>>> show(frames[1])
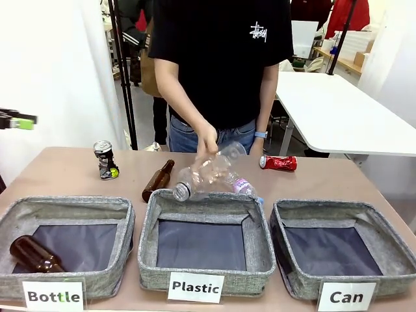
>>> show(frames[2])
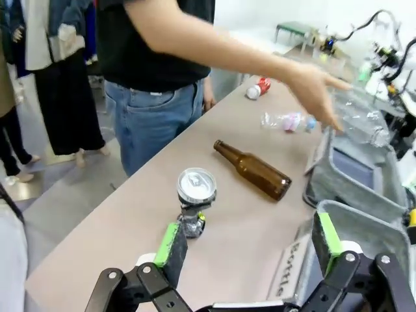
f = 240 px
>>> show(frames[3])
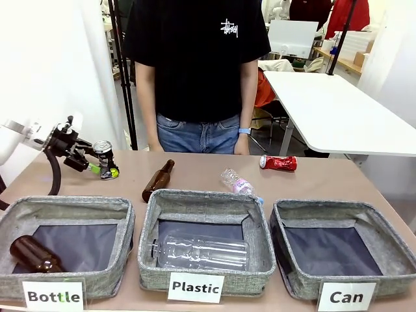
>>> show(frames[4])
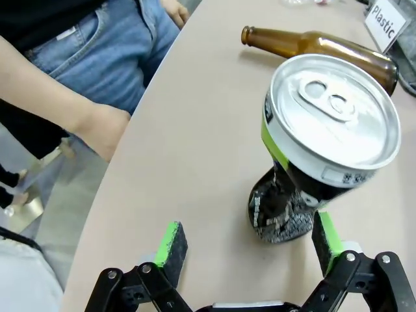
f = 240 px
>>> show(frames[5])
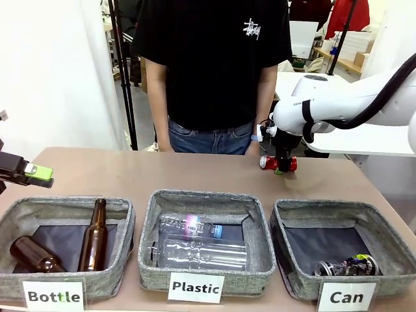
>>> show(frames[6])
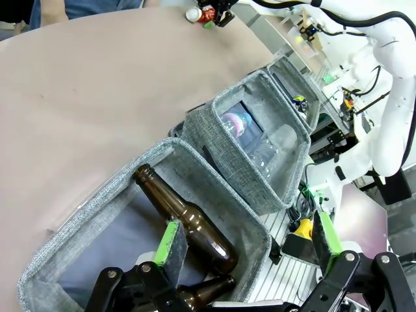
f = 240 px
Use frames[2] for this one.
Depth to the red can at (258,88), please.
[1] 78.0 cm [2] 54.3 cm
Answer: 1
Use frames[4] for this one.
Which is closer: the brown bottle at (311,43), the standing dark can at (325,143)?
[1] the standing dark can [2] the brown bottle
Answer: 1
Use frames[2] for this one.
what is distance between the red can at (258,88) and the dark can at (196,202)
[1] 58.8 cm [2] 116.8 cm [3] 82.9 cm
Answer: 1
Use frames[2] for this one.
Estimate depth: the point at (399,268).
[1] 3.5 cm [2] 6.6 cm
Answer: 2
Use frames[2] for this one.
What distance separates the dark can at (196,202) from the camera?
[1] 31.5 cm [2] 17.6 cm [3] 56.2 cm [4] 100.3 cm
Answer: 1
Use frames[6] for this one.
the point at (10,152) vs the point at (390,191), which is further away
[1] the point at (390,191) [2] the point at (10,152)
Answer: 1
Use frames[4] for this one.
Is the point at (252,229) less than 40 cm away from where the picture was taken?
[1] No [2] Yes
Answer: 2
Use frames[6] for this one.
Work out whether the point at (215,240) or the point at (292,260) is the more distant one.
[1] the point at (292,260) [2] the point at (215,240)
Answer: 1
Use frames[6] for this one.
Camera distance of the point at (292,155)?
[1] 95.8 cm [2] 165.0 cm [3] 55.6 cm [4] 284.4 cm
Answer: 3
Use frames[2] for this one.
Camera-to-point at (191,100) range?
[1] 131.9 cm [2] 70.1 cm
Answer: 2
